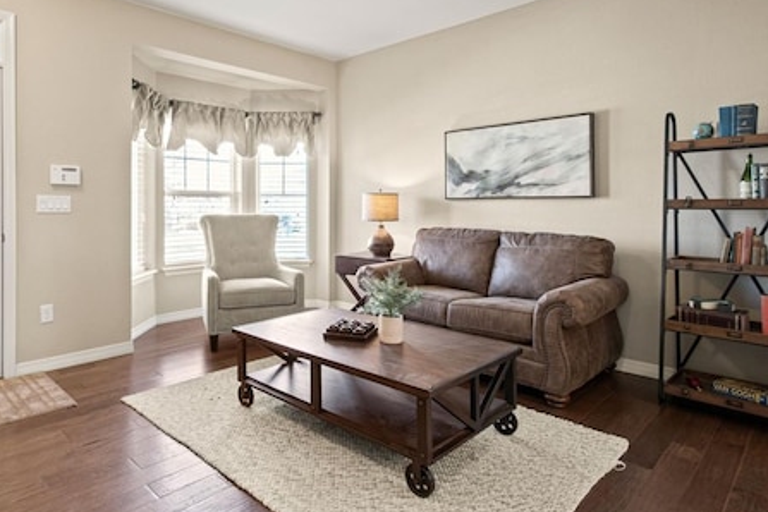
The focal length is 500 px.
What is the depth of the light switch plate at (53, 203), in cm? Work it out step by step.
Opposite edges: (35, 203), (71, 204)
Real size: about 25.2 cm
Size in pixels = sqrt((71 - 35)^2 + (204 - 203)^2) = 36 px
Distance = focal length * real size / size in pixels = 500 * 25.2 / 36 = 350.0 cm
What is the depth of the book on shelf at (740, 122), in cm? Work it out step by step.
Opposite edges: (718, 119), (758, 119)
Real size: about 21.6 cm
Size in pixels = 758 - 718 = 40 px
Distance = focal length * real size / size in pixels = 500 * 21.6 / 40 = 270.0 cm
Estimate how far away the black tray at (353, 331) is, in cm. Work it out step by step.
Opposite edges: (326, 328), (377, 332)
Real size: about 26.6 cm
Size in pixels = sqrt((377 - 326)^2 + (332 - 328)^2) = 51 px
Distance = focal length * real size / size in pixels = 500 * 26.6 / 51 = 260.8 cm
